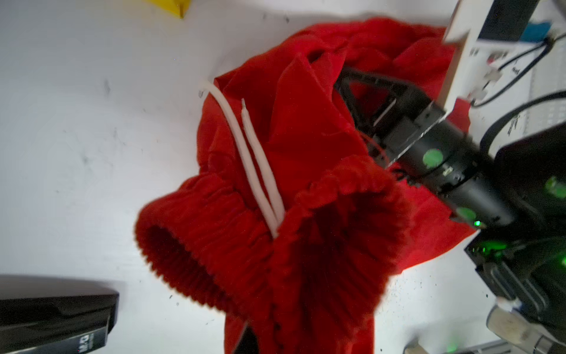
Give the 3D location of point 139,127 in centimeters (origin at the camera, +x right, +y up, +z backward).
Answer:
(-12.7, 3.8, -17.8)

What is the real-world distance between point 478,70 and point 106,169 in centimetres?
32.5

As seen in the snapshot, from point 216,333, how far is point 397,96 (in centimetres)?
31.3

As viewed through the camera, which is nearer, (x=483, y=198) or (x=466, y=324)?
(x=483, y=198)

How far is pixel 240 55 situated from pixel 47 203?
204 millimetres

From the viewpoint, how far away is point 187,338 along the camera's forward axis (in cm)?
22.6

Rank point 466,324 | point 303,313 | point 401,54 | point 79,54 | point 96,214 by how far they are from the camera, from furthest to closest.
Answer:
point 466,324 > point 401,54 > point 96,214 > point 79,54 > point 303,313

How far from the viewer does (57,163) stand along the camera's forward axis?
0.531 feet

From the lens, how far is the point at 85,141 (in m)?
0.17

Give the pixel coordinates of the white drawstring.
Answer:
(266, 169)

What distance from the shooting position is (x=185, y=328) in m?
0.22

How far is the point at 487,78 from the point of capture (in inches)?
6.49

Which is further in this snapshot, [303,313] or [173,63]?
[173,63]

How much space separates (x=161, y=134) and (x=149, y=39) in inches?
2.97

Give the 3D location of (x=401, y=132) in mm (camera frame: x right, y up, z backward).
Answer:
(105, 33, -174)

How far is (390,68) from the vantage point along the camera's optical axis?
0.23m

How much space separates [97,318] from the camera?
0.17m

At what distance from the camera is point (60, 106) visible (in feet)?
0.52
